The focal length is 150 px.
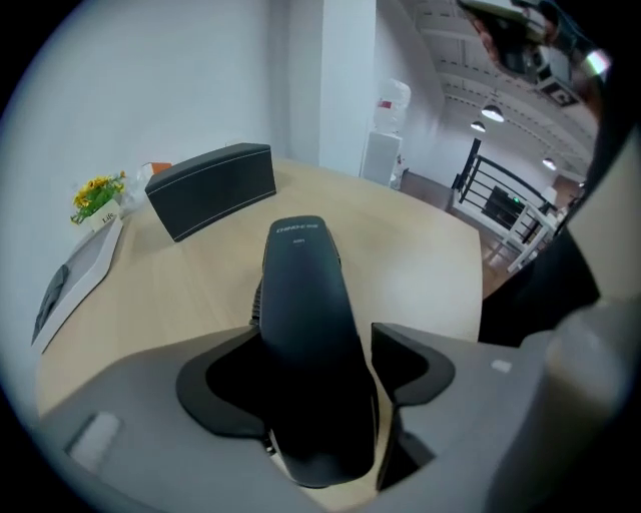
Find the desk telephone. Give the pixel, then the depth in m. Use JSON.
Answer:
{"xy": [306, 321], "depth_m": 0.100}

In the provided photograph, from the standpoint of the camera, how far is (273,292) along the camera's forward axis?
0.353 ft

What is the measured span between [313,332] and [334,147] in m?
0.992

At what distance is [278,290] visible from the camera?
0.109 meters

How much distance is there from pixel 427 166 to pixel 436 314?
145.09 inches

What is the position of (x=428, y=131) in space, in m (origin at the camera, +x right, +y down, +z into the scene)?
(2.091, -2.422, 2.081)

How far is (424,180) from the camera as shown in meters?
2.544

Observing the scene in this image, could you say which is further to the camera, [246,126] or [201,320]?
[246,126]

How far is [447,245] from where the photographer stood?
19.4 cm

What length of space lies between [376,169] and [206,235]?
4.567 ft

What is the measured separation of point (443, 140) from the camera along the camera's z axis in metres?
2.013

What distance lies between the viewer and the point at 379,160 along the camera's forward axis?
1128mm

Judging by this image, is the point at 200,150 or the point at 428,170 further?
the point at 428,170

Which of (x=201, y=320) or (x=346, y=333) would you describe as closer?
(x=346, y=333)

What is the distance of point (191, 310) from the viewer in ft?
0.429

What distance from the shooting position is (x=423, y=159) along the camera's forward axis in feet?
8.093

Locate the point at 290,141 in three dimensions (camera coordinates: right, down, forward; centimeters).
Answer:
(-18.1, -68.5, 77.5)

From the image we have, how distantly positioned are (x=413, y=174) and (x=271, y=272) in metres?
3.787
